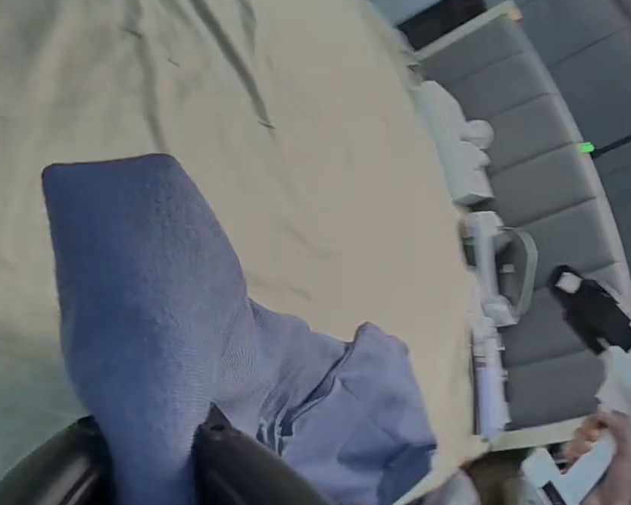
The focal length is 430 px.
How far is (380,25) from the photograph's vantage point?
1.088 metres

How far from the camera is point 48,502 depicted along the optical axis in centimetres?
5.6

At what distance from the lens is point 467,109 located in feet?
3.955

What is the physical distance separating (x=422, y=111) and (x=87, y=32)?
2.822 feet

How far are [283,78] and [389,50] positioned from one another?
2.223ft

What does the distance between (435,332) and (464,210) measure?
502 millimetres

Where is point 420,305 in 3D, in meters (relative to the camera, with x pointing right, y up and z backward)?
(0.153, -0.076, -0.617)

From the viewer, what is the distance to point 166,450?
0.077 meters

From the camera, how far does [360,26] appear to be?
0.890 metres

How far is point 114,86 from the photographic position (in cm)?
25.6

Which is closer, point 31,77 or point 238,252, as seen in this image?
point 31,77

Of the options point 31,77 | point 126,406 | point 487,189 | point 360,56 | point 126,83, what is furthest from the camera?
point 487,189

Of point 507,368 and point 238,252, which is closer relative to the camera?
point 238,252

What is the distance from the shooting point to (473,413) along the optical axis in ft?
2.378

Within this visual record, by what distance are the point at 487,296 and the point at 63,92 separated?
87.6cm

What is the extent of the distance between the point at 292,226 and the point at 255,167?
62 millimetres

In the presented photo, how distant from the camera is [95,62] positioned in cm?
24.6

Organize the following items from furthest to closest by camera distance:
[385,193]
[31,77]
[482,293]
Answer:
[482,293] > [385,193] > [31,77]

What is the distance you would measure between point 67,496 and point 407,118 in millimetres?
920

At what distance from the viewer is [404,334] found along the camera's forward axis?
543 millimetres

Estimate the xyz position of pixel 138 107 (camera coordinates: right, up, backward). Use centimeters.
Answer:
(-12.0, 10.2, -26.9)

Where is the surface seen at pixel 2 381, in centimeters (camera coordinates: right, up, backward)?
(-13.6, -6.3, -15.3)

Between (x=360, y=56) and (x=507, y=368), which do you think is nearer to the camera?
(x=360, y=56)
